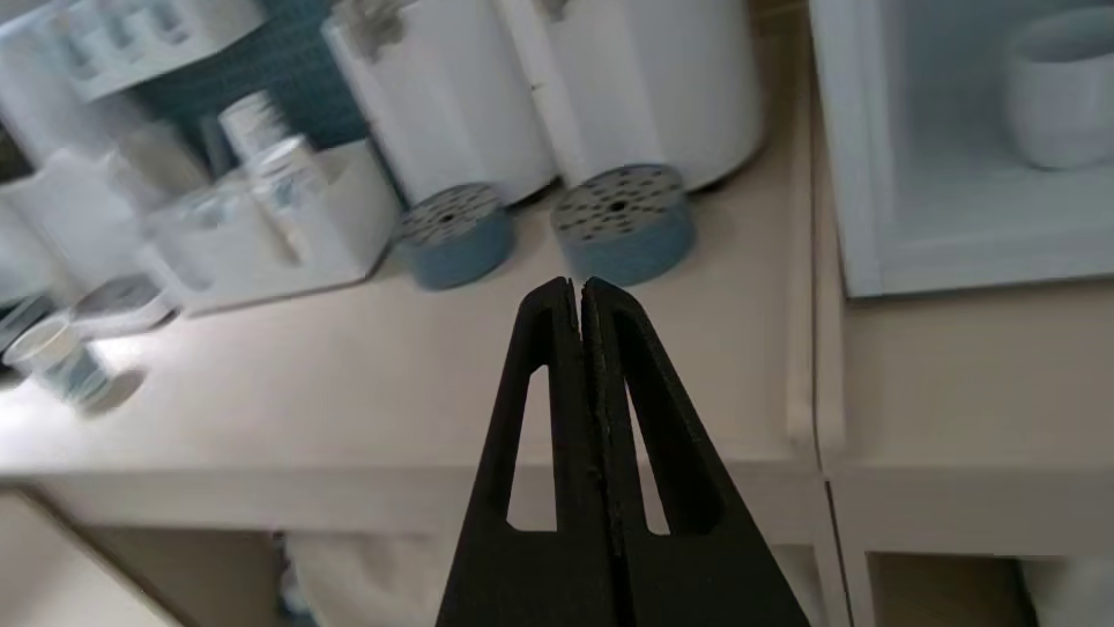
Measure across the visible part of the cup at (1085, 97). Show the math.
Real span ≈ 9.4 cm
Edge pixels: (1085, 8), (1085, 166)
Apparent span = 166 - 8 = 158 px
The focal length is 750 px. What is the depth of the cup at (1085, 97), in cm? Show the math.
Depth = focal length · real span / apparent span = 750 · 9.4 / 158 = 44.6 cm
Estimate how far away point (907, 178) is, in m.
0.514
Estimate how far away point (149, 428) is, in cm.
75.7
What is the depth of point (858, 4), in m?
0.387
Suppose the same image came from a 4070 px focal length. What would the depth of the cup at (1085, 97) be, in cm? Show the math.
Depth = focal length · real span / apparent span = 4070 · 9.4 / 158 = 242.1 cm
